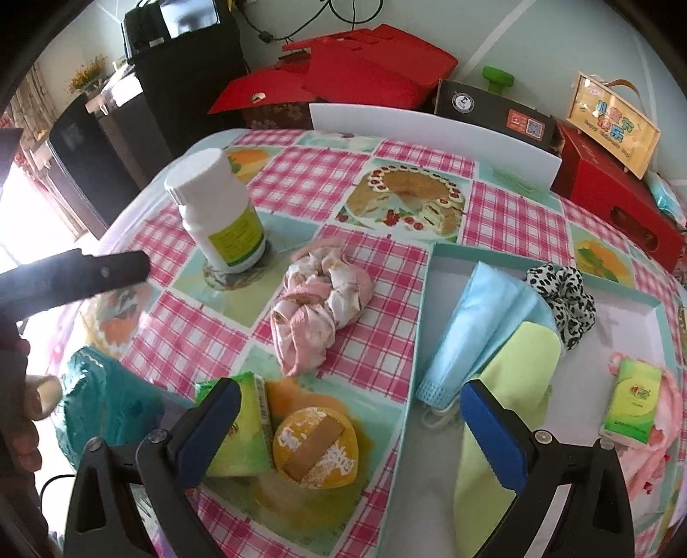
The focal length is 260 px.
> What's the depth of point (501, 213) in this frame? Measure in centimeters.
22.9 cm.
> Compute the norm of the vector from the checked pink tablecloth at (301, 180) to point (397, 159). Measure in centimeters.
I get 11.7 cm.
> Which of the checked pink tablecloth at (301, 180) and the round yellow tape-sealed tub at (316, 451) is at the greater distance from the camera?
The checked pink tablecloth, I'd say.
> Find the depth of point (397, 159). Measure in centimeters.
Point (397, 159) sits about 27.9 cm away.
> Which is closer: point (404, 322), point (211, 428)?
The closer one is point (211, 428).
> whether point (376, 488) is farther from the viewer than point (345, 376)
no
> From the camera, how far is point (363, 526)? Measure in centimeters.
The depth is 11.8 cm.
